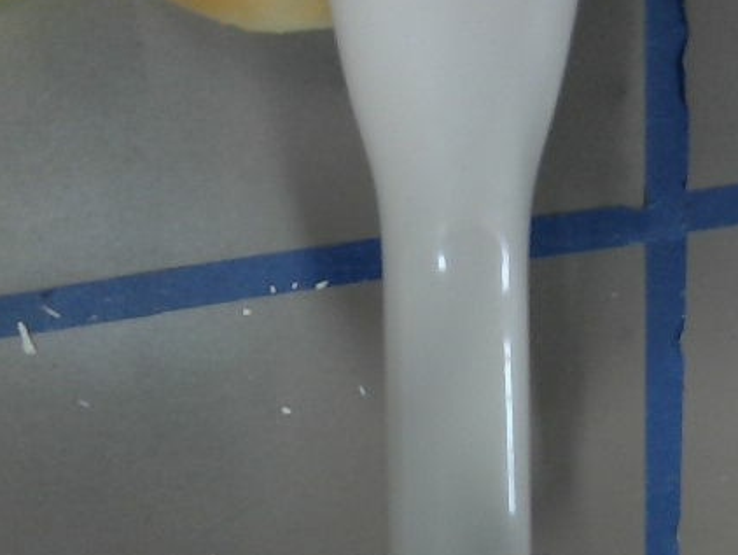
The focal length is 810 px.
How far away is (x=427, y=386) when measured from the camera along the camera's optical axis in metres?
0.12

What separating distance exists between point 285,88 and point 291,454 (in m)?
0.09

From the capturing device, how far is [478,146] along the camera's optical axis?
0.394 ft

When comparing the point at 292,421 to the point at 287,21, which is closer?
the point at 287,21

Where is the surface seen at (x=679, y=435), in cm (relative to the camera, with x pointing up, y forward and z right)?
(-4.0, 20.4, 7.9)

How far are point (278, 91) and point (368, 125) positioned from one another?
0.161ft

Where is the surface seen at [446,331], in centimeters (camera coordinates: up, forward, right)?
(-0.8, 12.4, 1.2)

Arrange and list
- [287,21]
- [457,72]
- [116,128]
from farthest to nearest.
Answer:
[116,128] → [287,21] → [457,72]

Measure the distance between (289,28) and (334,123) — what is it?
0.089ft

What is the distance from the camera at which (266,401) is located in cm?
19.3

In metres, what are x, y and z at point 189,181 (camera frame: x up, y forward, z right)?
(0.020, 0.175, -0.038)

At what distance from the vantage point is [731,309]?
0.19 m

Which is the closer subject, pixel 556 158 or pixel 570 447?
pixel 556 158

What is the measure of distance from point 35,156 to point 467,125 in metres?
0.10

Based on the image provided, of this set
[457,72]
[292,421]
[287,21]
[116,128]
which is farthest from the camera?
[292,421]

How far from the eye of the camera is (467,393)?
124 mm

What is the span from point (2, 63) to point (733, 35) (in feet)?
0.49

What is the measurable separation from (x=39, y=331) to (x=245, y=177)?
0.192ft

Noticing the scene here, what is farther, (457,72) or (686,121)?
(686,121)

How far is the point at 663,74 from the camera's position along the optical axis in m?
0.17

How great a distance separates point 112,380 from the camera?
0.619ft

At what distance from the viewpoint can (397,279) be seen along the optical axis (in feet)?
0.42

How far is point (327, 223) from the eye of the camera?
18.0 centimetres
